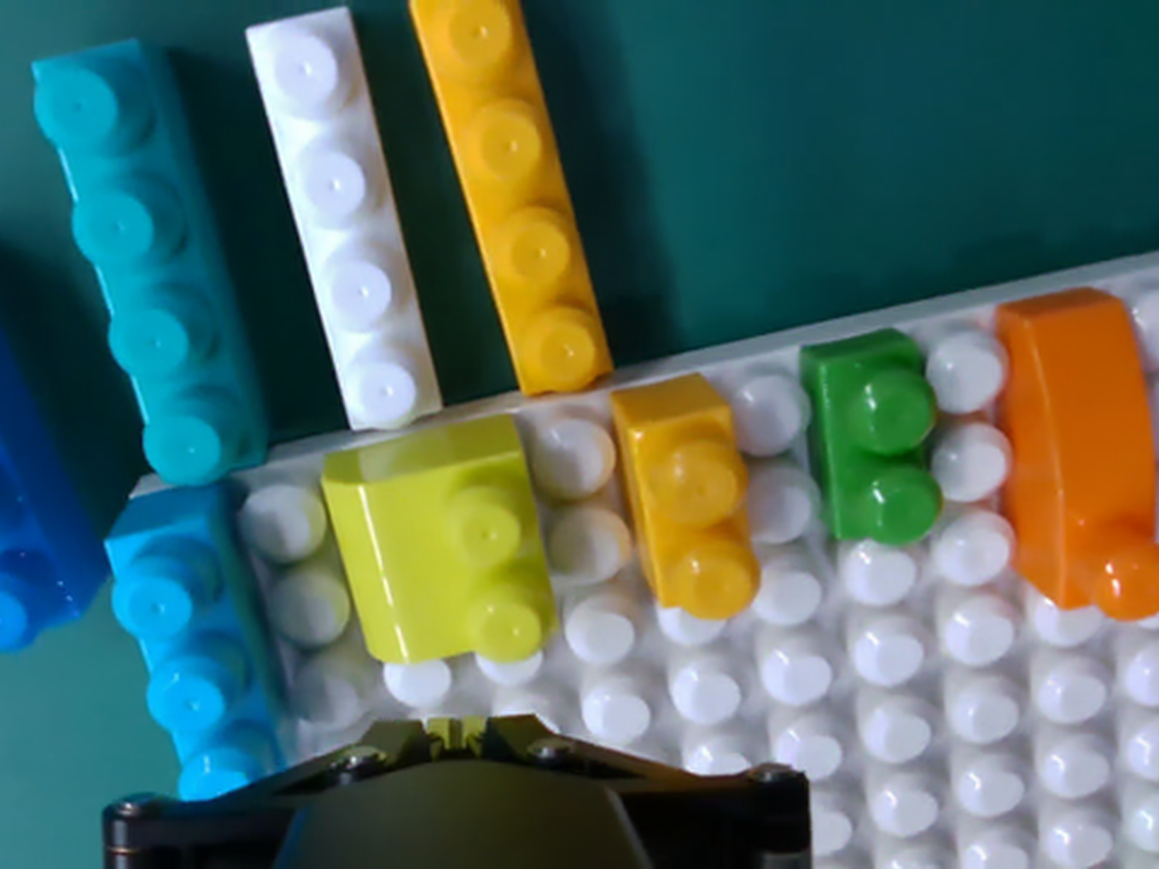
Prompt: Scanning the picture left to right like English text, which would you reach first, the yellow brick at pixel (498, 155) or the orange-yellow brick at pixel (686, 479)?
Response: The yellow brick.

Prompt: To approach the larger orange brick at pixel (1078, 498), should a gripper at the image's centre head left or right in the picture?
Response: Right.

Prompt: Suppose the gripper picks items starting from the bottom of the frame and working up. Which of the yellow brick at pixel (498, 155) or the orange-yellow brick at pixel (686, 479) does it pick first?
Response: The orange-yellow brick.

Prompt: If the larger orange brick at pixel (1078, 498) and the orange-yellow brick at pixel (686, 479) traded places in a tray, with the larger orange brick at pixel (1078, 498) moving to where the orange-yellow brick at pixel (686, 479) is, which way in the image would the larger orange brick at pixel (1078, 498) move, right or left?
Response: Left.

